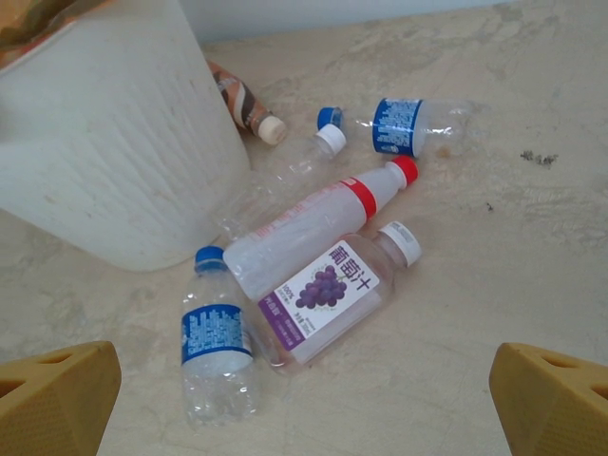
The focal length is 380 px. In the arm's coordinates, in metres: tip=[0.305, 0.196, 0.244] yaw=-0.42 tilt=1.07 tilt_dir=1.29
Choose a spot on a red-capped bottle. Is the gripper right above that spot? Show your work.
Red-capped bottle: at (380, 185)
Going straight down, the gripper lands at: (386, 435)
Error right in the picture ≈ 0.021 m
Error up in the picture ≈ 0.205 m
Picture right, in the arm's axes = (cos(yaw), sin(yaw)) = (cos(-0.42), sin(-0.42)) = (0.913, -0.408)
Picture up, in the arm's axes = (-sin(yaw), cos(yaw)) = (0.408, 0.913)
Move = error right × picture right + error up × picture up = 0.021 × (0.913, -0.408) + 0.205 × (0.408, 0.913) = (0.103, 0.179) m
Target = tip + move = (0.305, 0.196) + (0.103, 0.179) = (0.408, 0.375) m
Distance to move = √(0.103² + 0.179²) = 0.207 m
Lined up (within 0.02 m)? 0.207 ≥ 0.02, so no
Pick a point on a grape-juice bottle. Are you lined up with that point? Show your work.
Grape-juice bottle: at (332, 290)
Going straight down, the gripper lands at: (386, 435)
Error right in the picture ≈ -0.028 m
Error up in the picture ≈ 0.102 m
Picture right, in the arm's axes = (cos(yaw), sin(yaw)) = (cos(-0.42), sin(-0.42)) = (0.913, -0.408)
Picture up, in the arm's axes = (-sin(yaw), cos(yaw)) = (0.408, 0.913)
Move = error right × picture right + error up × picture up = -0.028 × (0.913, -0.408) + 0.102 × (0.408, 0.913) = (0.016, 0.105) m
Target = tip + move = (0.305, 0.196) + (0.016, 0.105) = (0.321, 0.301) m
Distance to move = √(0.016² + 0.105²) = 0.106 m
Lined up (within 0.02 m)? 0.106 ≥ 0.02, so no
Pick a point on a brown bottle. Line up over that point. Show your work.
Brown bottle: at (241, 103)
Going straight down, the gripper lands at: (386, 435)
Error right in the picture ≈ -0.129 m
Error up in the picture ≈ 0.360 m
Picture right, in the arm's axes = (cos(yaw), sin(yaw)) = (cos(-0.42), sin(-0.42)) = (0.913, -0.408)
Picture up, in the arm's axes = (-sin(yaw), cos(yaw)) = (0.408, 0.913)
Move = error right × picture right + error up × picture up = -0.129 × (0.913, -0.408) + 0.360 × (0.408, 0.913) = (0.029, 0.381) m
Target = tip + move = (0.305, 0.196) + (0.029, 0.381) = (0.334, 0.577) m
Distance to move = √(0.029² + 0.381²) = 0.382 m
Lined up before moving (within 0.02 m)? 0.382 ≥ 0.02, so no
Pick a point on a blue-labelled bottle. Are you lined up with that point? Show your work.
Blue-labelled bottle: at (217, 342)
Going straight down, the gripper lands at: (386, 435)
Error right in the picture ≈ -0.120 m
Error up in the picture ≈ 0.063 m
Picture right, in the arm's axes = (cos(yaw), sin(yaw)) = (cos(-0.42), sin(-0.42)) = (0.913, -0.408)
Picture up, in the arm's axes = (-sin(yaw), cos(yaw)) = (0.408, 0.913)
Move = error right × picture right + error up × picture up = -0.120 × (0.913, -0.408) + 0.063 × (0.408, 0.913) = (-0.084, 0.106) m
Target = tip + move = (0.305, 0.196) + (-0.084, 0.106) = (0.221, 0.302) m
Distance to move = √((-0.084)² + 0.106²) = 0.135 m
Lined up (within 0.02 m)? 0.135 ≥ 0.02, so no
